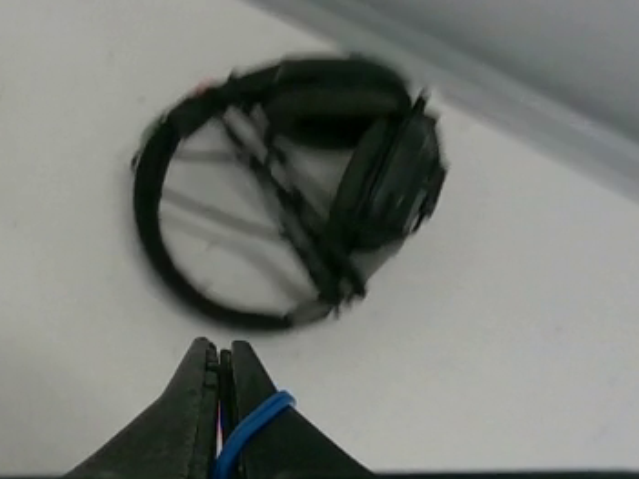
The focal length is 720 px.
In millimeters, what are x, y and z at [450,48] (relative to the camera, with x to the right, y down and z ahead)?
(98, -146, 563)

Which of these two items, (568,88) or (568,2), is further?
(568,88)

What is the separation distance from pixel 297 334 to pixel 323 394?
0.04 meters

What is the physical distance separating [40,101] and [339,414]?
28.7cm

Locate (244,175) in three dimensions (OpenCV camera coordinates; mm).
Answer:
(-50, -42, 472)

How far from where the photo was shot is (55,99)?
1.559ft

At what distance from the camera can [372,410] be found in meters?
0.42

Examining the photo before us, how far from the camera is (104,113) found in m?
0.48

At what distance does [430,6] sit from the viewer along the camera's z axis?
0.55 metres

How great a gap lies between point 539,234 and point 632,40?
14.2 cm

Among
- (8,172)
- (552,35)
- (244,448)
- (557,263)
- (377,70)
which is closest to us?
(244,448)

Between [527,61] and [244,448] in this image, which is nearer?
[244,448]

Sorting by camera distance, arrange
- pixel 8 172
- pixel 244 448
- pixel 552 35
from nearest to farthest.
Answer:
1. pixel 244 448
2. pixel 8 172
3. pixel 552 35

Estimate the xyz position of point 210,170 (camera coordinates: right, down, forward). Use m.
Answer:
(-0.073, -0.046, 0.470)

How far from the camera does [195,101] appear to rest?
43.4 cm

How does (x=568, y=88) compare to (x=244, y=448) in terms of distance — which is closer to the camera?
(x=244, y=448)

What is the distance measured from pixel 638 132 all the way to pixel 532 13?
119 millimetres

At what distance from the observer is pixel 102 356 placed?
1.355 feet

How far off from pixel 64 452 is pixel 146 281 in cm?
11.2

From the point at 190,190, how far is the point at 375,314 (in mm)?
142

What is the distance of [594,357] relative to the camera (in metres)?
0.46

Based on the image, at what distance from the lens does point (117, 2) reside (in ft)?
1.68

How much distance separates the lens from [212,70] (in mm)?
502
